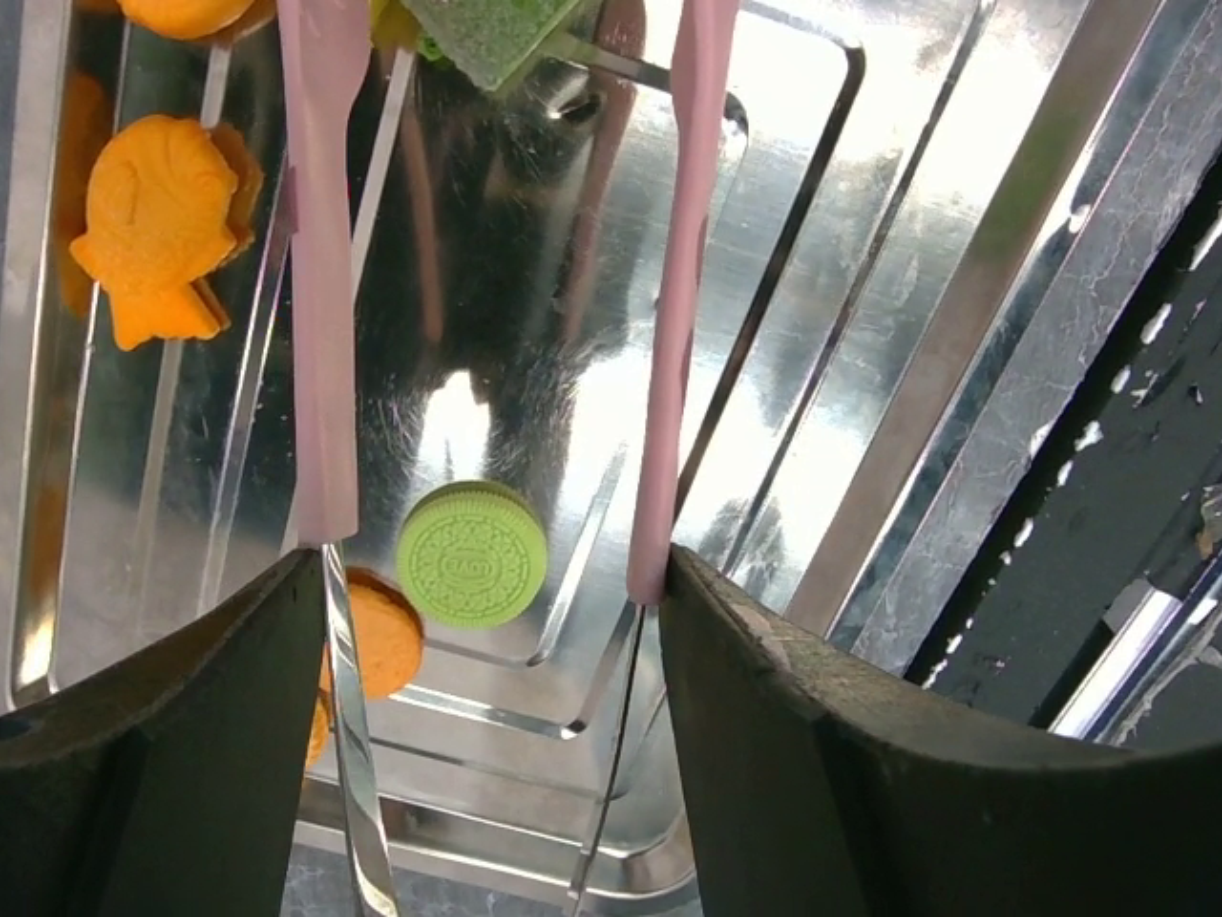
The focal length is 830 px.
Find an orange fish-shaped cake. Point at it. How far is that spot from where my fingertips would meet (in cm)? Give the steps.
Where the fingertips would meet: pixel (490, 564), depth ~ 14.9 cm
Orange fish-shaped cake: pixel (170, 199), depth ~ 19.8 cm
Forward = object depth - fingertip depth = 19.8 - 14.9 = 4.9 cm
Right of the fingertips ~ -7.8 cm
Down from the fingertips ~ -8.2 cm
Straight-line distance = sqrt(forward**2 + right**2 + down**2) = sqrt(4.9**2 + (-7.8)**2 + (-8.2)**2) = 12.3 cm
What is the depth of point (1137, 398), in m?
0.230
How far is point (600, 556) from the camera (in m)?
0.252
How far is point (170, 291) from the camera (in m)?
0.213
